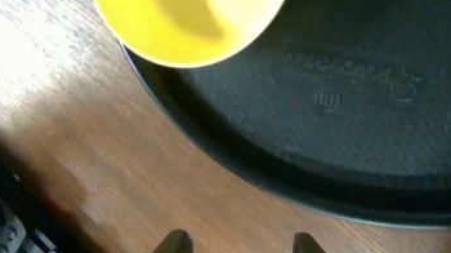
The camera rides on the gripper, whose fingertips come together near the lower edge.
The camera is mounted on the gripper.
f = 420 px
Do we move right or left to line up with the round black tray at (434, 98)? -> right
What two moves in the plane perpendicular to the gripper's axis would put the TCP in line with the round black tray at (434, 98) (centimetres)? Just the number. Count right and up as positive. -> (10.4, -2.1)
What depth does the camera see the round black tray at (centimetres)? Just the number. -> 22.0
